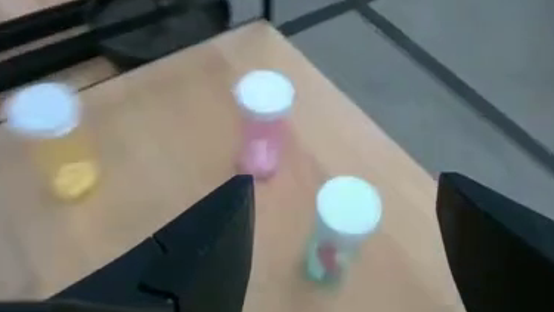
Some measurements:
Question: can u tell if the yellowish bottle at (43, 107) is left or right of gripper
[a] right
[b] left
Answer: b

Question: State the lateral offset of the pink bottle at (263, 90) with respect to the gripper tips.
[a] left: 3 centimeters
[b] right: 3 centimeters
Answer: a

Question: Are the gripper and the cap at (349, 197) aligned to within 2 centimeters?
[a] Yes
[b] No
Answer: b

Question: Robot, how far forward along the approach axis is the cap at (349, 197) from your fingertips?
[a] 7 centimeters
[b] 3 centimeters
[c] 15 centimeters
Answer: a

Question: How far away from the viewer does the yellowish bottle at (43, 107) sit?
[a] 20 centimeters
[b] 43 centimeters
Answer: a

